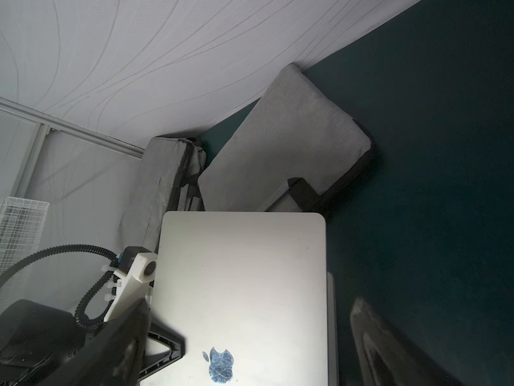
Operator: lateral offset of the flat grey laptop bag seen at (x=282, y=143) from the gripper fingers?
Robot: Roughly 7.4 cm to the right for the flat grey laptop bag seen at (x=282, y=143).
Operator: Give the horizontal offset in the image from the fingertips to the silver laptop seen at (x=243, y=284).
Robot: Roughly 0.3 cm to the left for the silver laptop seen at (x=243, y=284).
Operator: From the camera, how far is the flat grey laptop bag seen at (x=282, y=143)?
Robot: Approximately 43.9 cm.
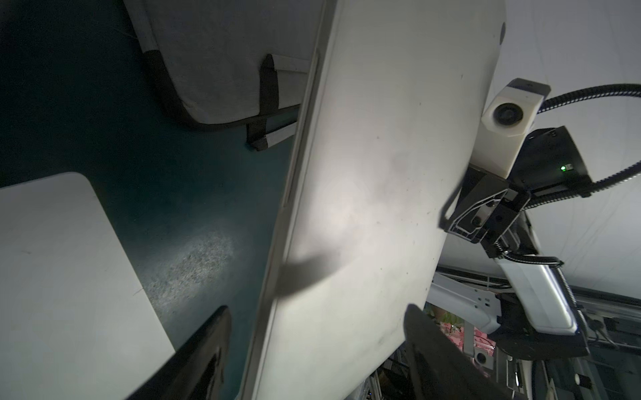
Operator: lateral offset of the grey bag seen at (x=214, y=59) from the gripper fingers?
Robot: Roughly 11.3 cm to the left for the grey bag seen at (x=214, y=59).
Operator: From the camera, how far is the grey bag seen at (x=214, y=59)?
Robot: Approximately 24.6 cm.
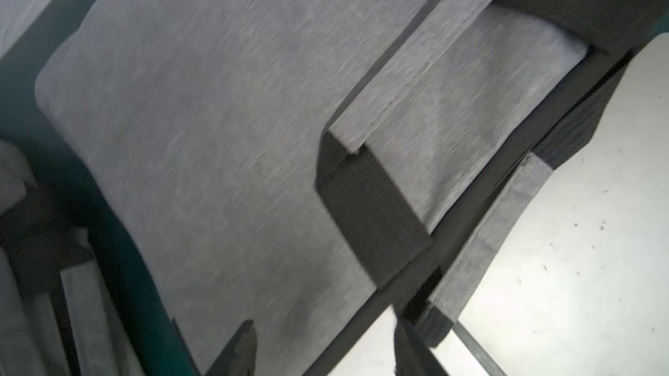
Operator: lateral offset of the laptop seen at (x=575, y=242) from the gripper fingers?
Robot: Roughly 15.0 cm to the right for the laptop seen at (x=575, y=242).
Operator: From the camera, how far is the laptop seen at (x=575, y=242)?
Robot: Approximately 16.5 cm.
